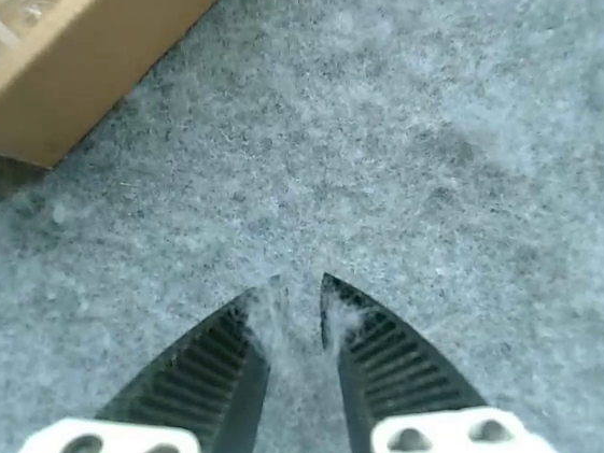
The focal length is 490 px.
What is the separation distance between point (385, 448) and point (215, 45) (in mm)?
118

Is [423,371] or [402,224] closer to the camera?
[423,371]

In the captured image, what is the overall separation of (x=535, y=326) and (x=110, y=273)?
4.75 inches

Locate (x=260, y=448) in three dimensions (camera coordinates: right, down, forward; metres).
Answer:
(-0.012, 0.061, 0.136)

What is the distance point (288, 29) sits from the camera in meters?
0.144

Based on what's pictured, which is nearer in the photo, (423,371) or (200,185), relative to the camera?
(423,371)

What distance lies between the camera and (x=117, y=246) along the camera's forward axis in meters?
0.141

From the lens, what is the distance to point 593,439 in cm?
13.4

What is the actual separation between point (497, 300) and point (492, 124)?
5.0 centimetres

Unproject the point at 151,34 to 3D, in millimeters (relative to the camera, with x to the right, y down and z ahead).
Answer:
(-41, -52, 131)

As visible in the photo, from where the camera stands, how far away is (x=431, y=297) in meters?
0.137

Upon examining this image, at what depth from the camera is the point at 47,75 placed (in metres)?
0.111

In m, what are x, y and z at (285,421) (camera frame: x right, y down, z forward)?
(-0.004, 0.054, 0.136)

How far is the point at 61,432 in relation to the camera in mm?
73

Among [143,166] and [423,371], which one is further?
[143,166]

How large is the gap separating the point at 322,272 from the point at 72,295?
0.072 metres

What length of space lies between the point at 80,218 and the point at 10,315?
0.034m

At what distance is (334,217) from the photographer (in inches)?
5.50

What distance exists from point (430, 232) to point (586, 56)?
0.225 ft

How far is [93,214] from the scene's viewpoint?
0.142 meters

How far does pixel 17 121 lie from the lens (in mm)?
114
